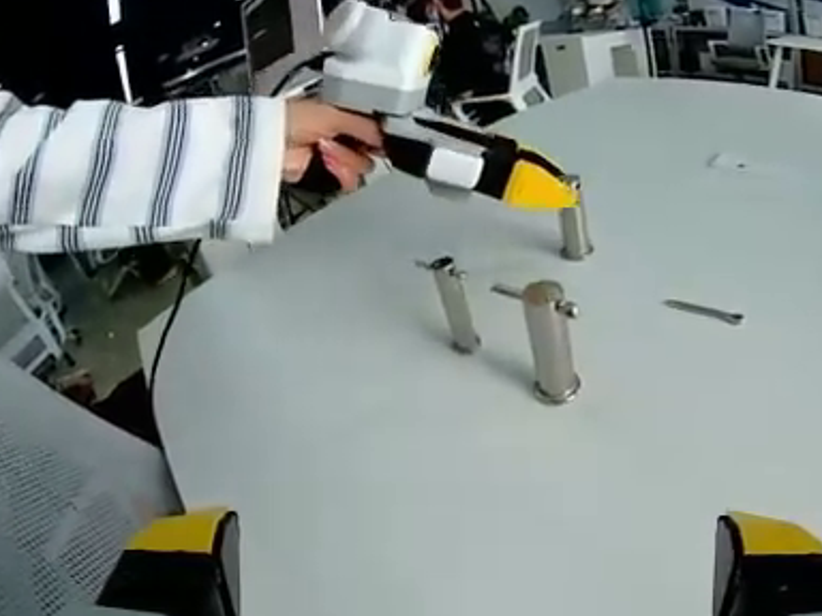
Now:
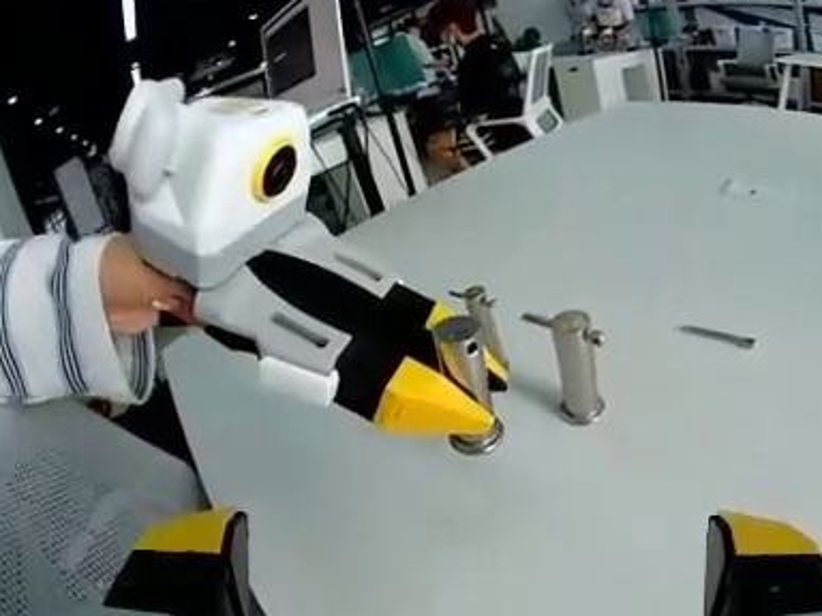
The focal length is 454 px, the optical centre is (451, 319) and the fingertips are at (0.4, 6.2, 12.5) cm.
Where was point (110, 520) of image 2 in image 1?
[84, 508]
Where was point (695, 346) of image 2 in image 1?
[679, 321]
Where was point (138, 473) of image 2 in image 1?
[110, 460]
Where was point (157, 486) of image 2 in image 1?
[130, 473]
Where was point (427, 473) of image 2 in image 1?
[397, 455]
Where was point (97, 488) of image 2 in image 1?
[70, 473]
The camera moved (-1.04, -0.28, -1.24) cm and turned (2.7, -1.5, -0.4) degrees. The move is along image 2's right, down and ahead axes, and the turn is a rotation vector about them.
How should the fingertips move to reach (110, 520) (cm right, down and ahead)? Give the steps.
Match in image 1: (84, 508)
Lens distortion: too large to triangulate
Depth by eye ~ 19.6 cm
Right of the camera ~ -20.7 cm
Down from the camera ~ 12.2 cm
Offset = (right, down, depth) - fingertips = (-20.7, 12.2, 19.6) - (0.4, 6.2, 12.5) = (-21.1, 6.0, 7.1) cm
Between the fingers? no
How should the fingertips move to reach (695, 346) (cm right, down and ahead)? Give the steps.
Match in image 1: (679, 321)
Lens distortion: too large to triangulate
Depth by eye ~ 26.5 cm
Right of the camera ~ 15.8 cm
Down from the camera ~ 1.7 cm
Offset = (right, down, depth) - fingertips = (15.8, 1.7, 26.5) - (0.4, 6.2, 12.5) = (15.4, -4.5, 14.0) cm
Between the fingers? no
